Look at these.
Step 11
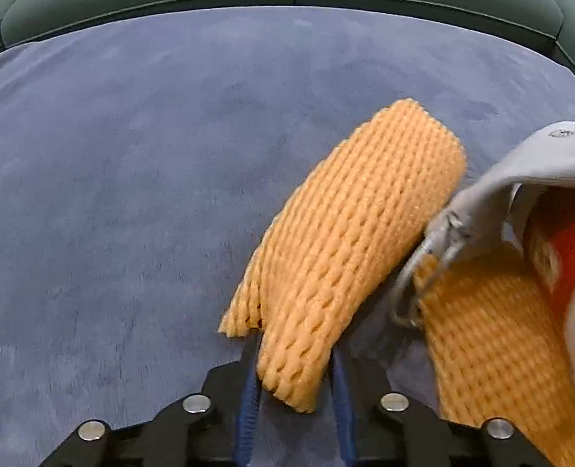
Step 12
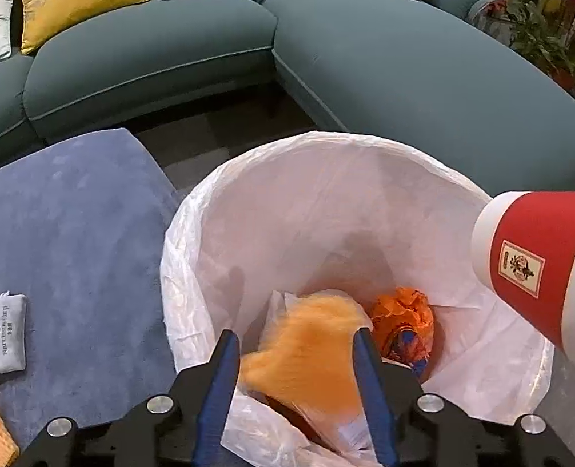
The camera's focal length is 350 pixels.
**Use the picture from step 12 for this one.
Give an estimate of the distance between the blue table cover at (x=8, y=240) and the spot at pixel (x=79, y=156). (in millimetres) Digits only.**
138

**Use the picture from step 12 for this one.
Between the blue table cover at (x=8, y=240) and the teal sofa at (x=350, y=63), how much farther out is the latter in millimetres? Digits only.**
351

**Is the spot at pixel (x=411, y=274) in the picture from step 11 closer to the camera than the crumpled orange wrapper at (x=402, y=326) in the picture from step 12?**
Yes

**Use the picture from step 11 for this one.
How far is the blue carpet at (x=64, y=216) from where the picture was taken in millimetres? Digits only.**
154

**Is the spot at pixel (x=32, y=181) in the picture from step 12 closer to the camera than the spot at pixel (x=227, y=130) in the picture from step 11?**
No

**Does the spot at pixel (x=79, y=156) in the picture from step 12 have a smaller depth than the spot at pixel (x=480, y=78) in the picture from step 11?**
No

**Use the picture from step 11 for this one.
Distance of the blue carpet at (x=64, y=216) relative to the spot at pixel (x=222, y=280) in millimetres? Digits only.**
93

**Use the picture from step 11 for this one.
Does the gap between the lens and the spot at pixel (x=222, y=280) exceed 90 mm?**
Yes

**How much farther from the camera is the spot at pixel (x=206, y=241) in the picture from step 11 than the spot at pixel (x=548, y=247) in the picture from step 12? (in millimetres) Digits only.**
57

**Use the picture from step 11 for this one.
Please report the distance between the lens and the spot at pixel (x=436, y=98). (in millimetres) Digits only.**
208

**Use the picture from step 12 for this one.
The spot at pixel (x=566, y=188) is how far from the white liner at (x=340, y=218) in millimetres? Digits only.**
548

